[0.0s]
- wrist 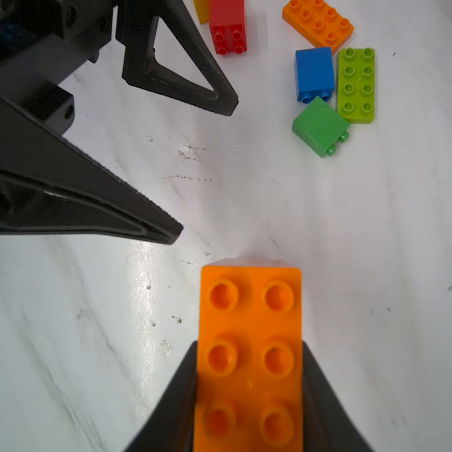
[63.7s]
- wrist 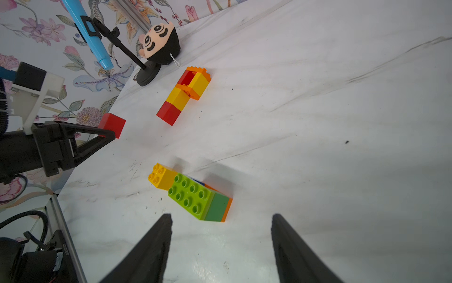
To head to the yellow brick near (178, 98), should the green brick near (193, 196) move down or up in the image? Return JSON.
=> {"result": "up"}
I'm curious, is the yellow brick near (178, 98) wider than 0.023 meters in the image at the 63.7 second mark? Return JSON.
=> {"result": true}
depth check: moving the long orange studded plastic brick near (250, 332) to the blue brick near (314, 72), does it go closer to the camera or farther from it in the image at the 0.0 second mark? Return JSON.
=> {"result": "farther"}
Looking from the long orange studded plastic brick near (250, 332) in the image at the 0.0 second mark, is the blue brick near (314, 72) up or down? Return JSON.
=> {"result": "up"}
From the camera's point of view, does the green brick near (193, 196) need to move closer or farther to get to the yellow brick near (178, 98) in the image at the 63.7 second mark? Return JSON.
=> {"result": "farther"}
